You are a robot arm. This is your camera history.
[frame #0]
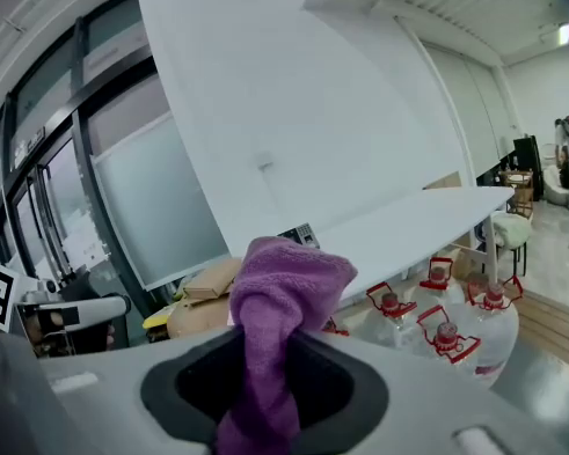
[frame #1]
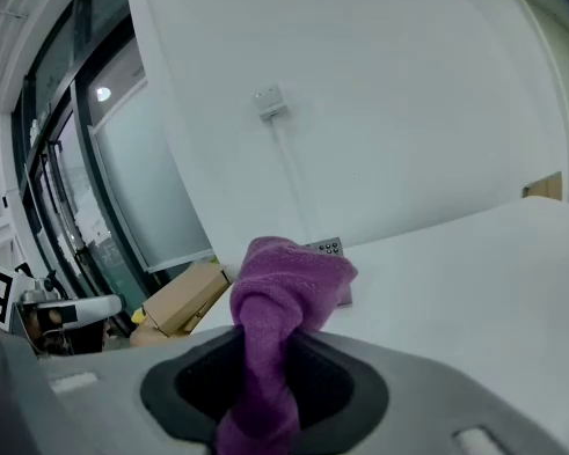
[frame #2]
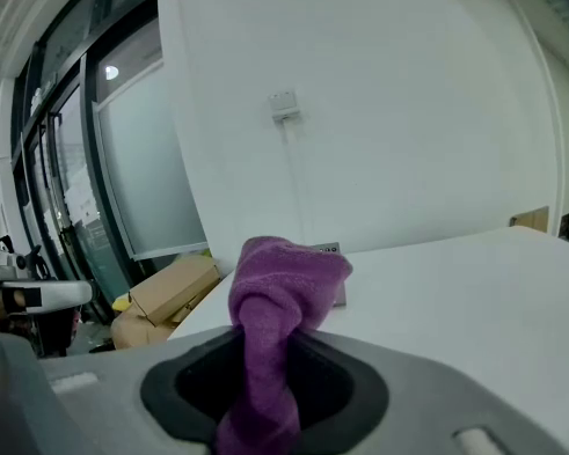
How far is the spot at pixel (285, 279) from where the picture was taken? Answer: ~9.8 centimeters.
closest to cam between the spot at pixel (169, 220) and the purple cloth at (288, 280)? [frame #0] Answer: The purple cloth at (288, 280).
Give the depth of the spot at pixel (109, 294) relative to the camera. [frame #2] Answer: ~114.9 centimeters.
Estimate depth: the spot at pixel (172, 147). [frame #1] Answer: ~52.1 centimeters.
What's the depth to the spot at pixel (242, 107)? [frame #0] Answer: ~90.3 centimeters.
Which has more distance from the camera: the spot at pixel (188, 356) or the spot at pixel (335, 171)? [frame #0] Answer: The spot at pixel (335, 171).
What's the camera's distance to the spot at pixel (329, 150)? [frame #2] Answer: ~54.1 centimeters.
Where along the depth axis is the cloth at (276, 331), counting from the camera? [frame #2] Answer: ~8.9 centimeters.
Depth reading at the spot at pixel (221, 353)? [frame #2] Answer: ~6.9 centimeters.
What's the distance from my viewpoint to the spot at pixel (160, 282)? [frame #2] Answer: ~46.2 centimeters.
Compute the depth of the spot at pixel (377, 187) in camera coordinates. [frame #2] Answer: ~55.9 centimeters.
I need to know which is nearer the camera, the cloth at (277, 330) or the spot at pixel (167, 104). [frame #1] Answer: The cloth at (277, 330).
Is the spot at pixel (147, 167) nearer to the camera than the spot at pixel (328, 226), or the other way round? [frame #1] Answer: The spot at pixel (328, 226).
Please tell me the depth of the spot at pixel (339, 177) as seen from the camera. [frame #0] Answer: ~104.5 centimeters.
